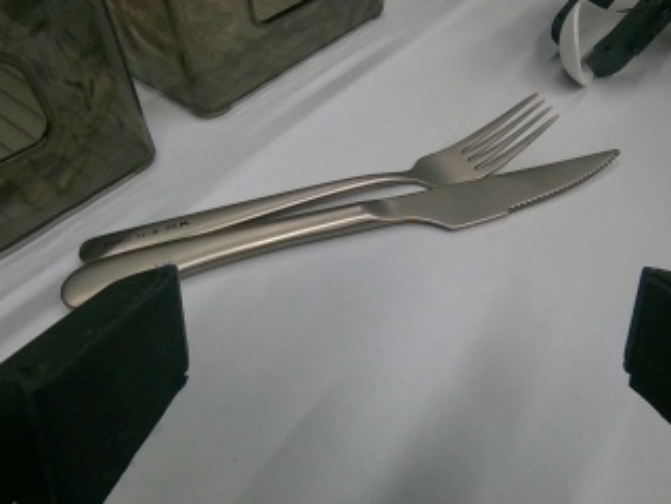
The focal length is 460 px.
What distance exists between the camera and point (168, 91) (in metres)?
0.216

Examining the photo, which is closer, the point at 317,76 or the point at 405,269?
the point at 405,269

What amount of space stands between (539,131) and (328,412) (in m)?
0.169

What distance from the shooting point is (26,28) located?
0.442 feet

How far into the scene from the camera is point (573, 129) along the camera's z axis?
0.218m

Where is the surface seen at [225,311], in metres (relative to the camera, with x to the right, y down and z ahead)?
(-0.036, 0.020, 0.152)

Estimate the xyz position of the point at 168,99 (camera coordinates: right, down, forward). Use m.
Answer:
(-0.080, -0.073, 0.223)

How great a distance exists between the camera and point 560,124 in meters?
0.219

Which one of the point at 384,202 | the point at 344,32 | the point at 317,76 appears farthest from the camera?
the point at 344,32

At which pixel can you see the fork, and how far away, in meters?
(340, 190), 0.184 meters

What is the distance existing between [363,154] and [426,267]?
66 millimetres

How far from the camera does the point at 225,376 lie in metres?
0.139

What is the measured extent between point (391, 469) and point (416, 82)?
19.0cm

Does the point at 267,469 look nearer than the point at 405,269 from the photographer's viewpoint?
Yes

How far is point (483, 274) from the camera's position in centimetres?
16.3

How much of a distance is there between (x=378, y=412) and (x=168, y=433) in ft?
0.194

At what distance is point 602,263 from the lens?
0.548 ft

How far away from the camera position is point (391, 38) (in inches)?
10.47
